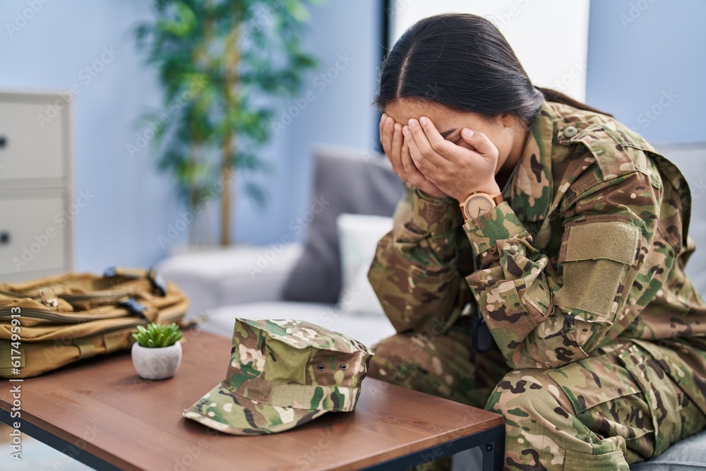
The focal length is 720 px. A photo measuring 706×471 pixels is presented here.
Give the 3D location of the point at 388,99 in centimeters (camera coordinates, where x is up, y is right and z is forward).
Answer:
(23, 6, 121)

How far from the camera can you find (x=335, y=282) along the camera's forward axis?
2.24 m

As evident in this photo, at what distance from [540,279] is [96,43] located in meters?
2.49

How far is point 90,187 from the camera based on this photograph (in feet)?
10.2

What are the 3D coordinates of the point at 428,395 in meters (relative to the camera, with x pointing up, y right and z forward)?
(-0.26, 0.12, 1.17)

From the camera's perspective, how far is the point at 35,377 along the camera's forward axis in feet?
4.01

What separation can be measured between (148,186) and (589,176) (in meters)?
2.51

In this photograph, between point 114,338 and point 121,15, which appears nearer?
point 114,338

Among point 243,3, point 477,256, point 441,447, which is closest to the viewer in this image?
point 441,447

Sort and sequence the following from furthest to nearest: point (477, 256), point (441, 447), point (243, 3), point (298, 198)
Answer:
point (298, 198), point (243, 3), point (477, 256), point (441, 447)

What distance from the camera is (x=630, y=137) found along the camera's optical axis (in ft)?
3.99

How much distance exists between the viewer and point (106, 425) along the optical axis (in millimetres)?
990

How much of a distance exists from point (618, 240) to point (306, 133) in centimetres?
259

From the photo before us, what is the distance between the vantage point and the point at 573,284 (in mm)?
1116

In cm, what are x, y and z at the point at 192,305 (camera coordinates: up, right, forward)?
(-21, -48, 216)

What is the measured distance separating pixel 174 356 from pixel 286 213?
2502mm

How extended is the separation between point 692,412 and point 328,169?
1369mm

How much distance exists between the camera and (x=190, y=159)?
10.3 ft

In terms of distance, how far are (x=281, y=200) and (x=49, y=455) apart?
78.0 inches

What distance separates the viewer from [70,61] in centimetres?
296

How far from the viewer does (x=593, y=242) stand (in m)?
1.10

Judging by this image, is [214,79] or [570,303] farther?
[214,79]

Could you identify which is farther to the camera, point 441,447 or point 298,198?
point 298,198
